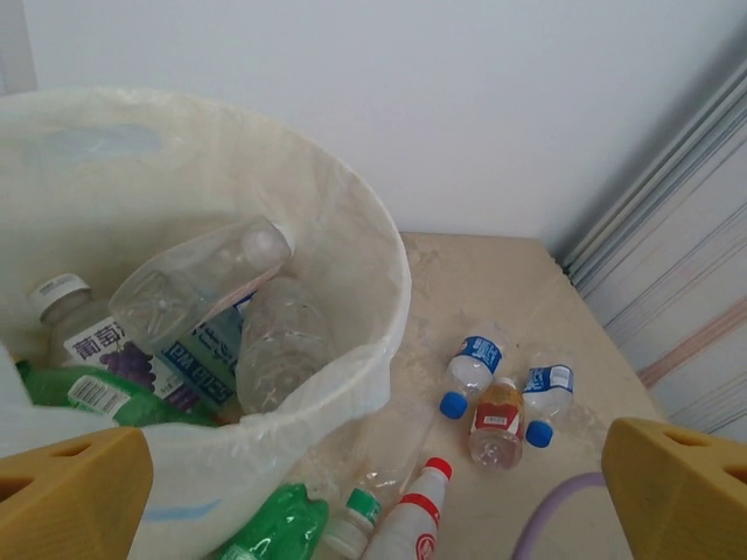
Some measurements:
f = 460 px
Query: the fingertips are the origin. camera axes are x right, y down, z forward. where is the red-capped white bottle, in cm?
Result: (3.3, 20.3, 31.8)
